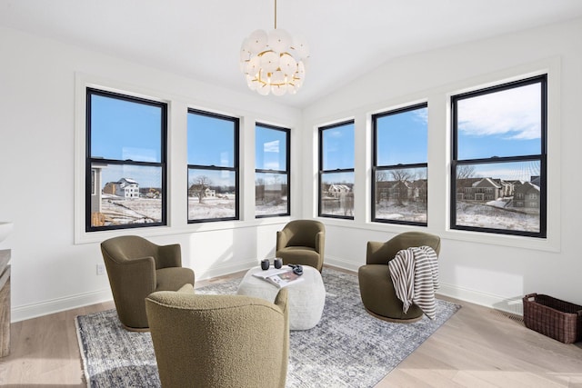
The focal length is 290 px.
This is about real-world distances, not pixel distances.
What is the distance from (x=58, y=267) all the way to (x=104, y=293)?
1.80 ft

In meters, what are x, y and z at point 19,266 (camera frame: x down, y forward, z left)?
(0.72, 2.84, 2.70)

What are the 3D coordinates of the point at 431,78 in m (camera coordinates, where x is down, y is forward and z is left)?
(-1.50, 3.70, -1.82)

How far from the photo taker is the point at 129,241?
10.0 ft

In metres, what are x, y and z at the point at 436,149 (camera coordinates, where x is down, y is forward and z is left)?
(-0.57, 3.68, -1.87)

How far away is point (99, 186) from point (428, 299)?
3.81 metres

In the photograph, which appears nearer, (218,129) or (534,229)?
(534,229)

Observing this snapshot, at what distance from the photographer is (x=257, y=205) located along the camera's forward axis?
503 centimetres

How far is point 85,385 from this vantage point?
1893 millimetres

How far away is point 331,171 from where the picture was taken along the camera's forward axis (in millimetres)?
5160

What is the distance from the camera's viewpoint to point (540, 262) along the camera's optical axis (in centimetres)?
290

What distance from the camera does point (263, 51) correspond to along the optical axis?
2.24 metres

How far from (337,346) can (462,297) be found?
6.49 feet

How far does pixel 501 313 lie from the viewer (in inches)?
119

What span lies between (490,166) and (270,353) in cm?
334

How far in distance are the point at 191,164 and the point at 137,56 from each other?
1.49 meters

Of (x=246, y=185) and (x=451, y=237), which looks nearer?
(x=451, y=237)

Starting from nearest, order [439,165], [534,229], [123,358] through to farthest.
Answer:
[123,358]
[534,229]
[439,165]

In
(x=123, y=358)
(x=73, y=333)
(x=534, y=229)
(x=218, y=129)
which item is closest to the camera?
(x=123, y=358)

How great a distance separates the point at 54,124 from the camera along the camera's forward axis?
118 inches

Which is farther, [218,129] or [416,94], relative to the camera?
[218,129]

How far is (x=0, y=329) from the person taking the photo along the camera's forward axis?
2.17 m

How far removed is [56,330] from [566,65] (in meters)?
5.42
